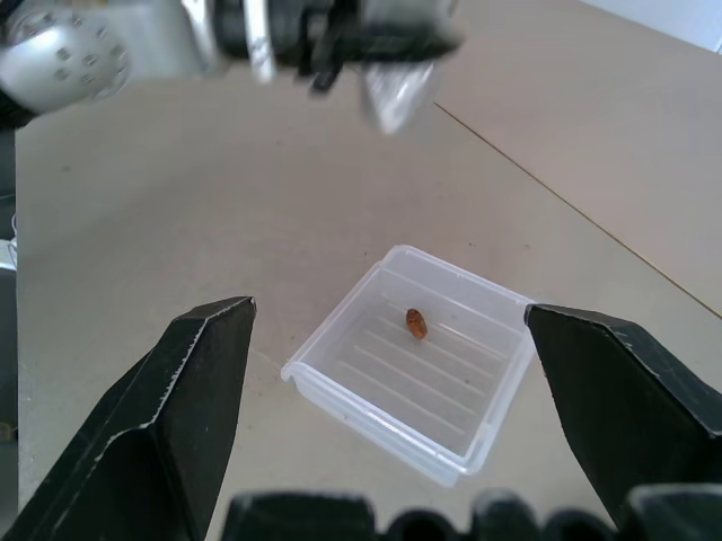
Measured point to point, the box at (412, 362) and pixel (51, 283) are 9.6 inches apart.
Measured point to point, pixel (527, 210) and pixel (445, 277) are 5.4 inches apart.
Measured point to point, pixel (360, 298) and pixel (588, 457) are 7.7 inches apart.
Measured point to point, pixel (84, 275) and pixel (621, 325) are 12.7 inches apart.
The distance from the camera to the box at (412, 362) is 10.5 inches.
The z-distance from the camera to pixel (445, 277) is 10.3 inches.
The distance between the lens and pixel (621, 325) is 3.0 inches.
